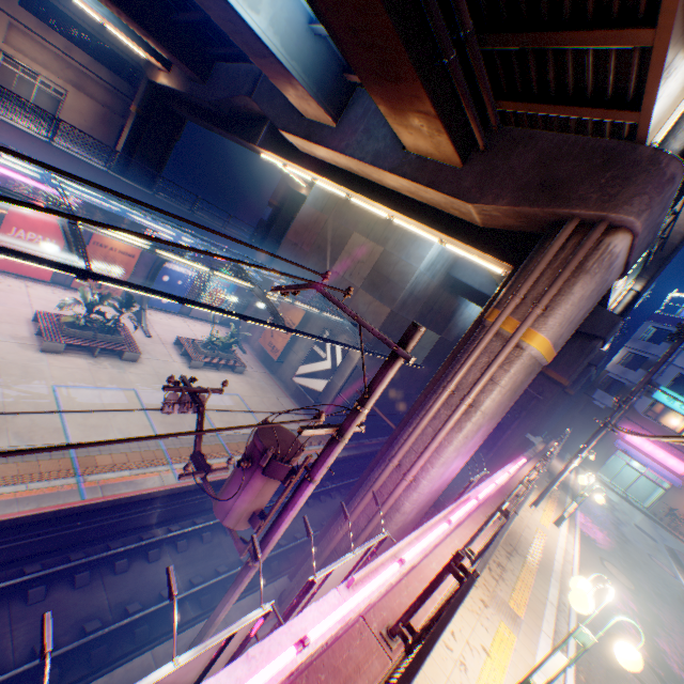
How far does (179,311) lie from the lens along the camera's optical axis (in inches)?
998

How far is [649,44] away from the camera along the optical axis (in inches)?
207

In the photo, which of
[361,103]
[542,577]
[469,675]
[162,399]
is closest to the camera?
[469,675]

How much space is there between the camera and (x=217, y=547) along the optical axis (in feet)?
42.0

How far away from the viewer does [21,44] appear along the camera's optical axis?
2719 centimetres

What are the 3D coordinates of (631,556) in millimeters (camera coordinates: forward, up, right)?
(15914, -9971, 13452)

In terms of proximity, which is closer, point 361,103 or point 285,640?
point 285,640

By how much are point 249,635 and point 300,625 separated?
4.35 feet

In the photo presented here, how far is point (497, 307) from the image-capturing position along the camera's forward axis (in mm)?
8586

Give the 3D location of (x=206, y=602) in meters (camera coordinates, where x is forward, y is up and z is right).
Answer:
(10.90, -8.29, -4.31)

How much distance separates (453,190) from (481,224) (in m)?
1.41

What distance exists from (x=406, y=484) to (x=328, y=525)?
12.3 feet

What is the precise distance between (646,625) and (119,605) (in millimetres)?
15634

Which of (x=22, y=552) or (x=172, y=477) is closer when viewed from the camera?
(x=22, y=552)

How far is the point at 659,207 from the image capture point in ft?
24.2

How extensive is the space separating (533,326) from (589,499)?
66.4ft

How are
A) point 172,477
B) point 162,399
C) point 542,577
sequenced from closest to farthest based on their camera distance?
point 542,577 < point 172,477 < point 162,399

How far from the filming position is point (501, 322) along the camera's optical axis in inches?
327

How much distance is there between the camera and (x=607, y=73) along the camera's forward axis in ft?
20.8

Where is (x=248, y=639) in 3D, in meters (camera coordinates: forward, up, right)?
(4.83, -4.21, -1.32)

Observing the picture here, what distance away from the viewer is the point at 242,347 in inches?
1051

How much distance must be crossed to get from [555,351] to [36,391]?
58.2ft

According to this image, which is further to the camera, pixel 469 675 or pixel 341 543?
pixel 341 543
